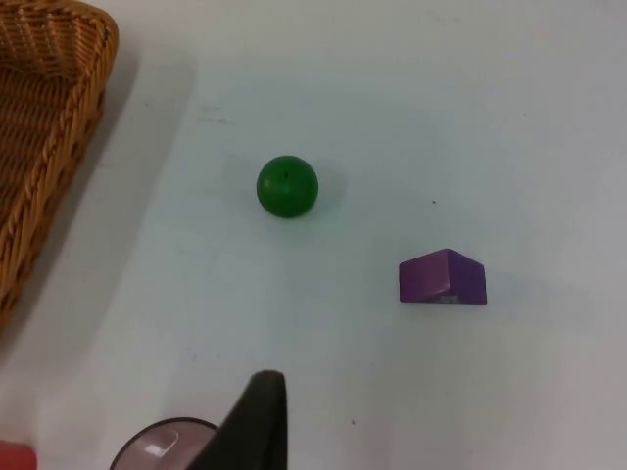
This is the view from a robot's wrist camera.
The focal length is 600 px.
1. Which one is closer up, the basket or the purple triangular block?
The purple triangular block, I think.
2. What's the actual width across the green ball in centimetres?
Something like 4 centimeters.
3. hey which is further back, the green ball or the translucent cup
The green ball is the farther one.
